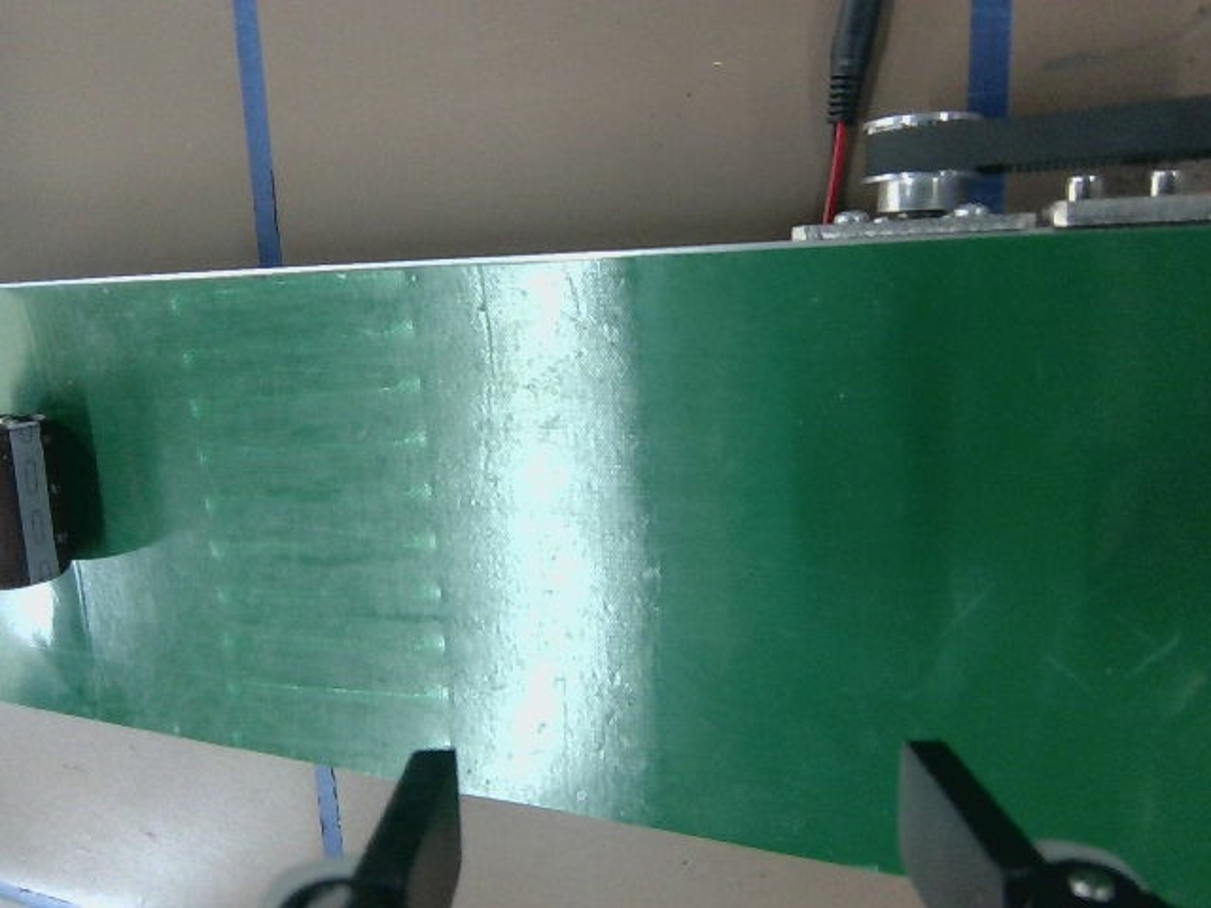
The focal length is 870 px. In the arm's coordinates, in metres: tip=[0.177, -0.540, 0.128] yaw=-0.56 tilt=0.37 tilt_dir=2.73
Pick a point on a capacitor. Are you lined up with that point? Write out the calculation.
Capacitor: at (35, 540)
Spot straight below the gripper: (749, 654)
Offset right in the image ≈ -0.230 m
Offset up in the image ≈ 0.016 m
Image right, in the arm's axes = (cos(yaw), sin(yaw)) = (cos(-0.56), sin(-0.56)) = (0.847, -0.531)
Image up, in the arm's axes = (-sin(yaw), cos(yaw)) = (0.531, 0.847)
Move = offset right · image right + offset up · image up = -0.230 · (0.847, -0.531) + 0.016 · (0.531, 0.847) = (-0.186, 0.136) m
Goal = tip + move = (0.177, -0.540) + (-0.186, 0.136) = (-0.009, -0.404) m
Distance to move = √((-0.186)² + 0.136²) = 0.230 m
Lined up (within 0.02 m)? 0.230 ≥ 0.02, so no
